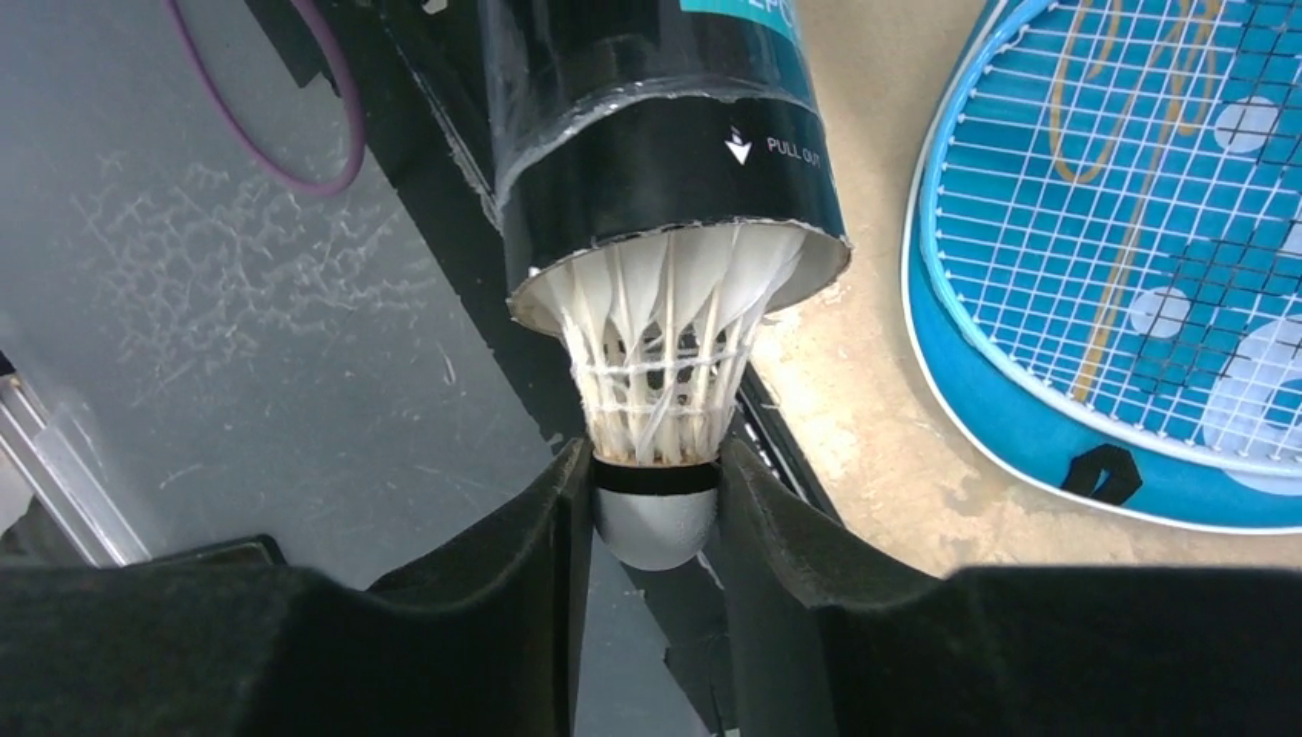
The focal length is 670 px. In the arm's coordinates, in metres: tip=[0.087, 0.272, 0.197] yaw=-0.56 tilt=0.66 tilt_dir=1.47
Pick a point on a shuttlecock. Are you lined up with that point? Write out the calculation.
Shuttlecock: pixel (653, 303)
Spot straight below the gripper: (656, 447)
Offset right in the picture ~ 0.007 m
Offset up in the picture ~ 0.038 m
Picture right, in the arm's axes = (cos(yaw), sin(yaw)) = (cos(-0.56), sin(-0.56)) = (0.847, -0.531)
Picture up, in the arm's axes = (-sin(yaw), cos(yaw)) = (0.531, 0.847)
Move = offset right * picture right + offset up * picture up = 0.007 * (0.847, -0.531) + 0.038 * (0.531, 0.847) = (0.026, 0.028) m
Target = tip + move = (0.087, 0.272) + (0.026, 0.028) = (0.113, 0.300) m
Distance to move = sqrt(0.026**2 + 0.028**2) = 0.038 m
Lined up (within 0.02 m)? 0.038 >= 0.02, so no
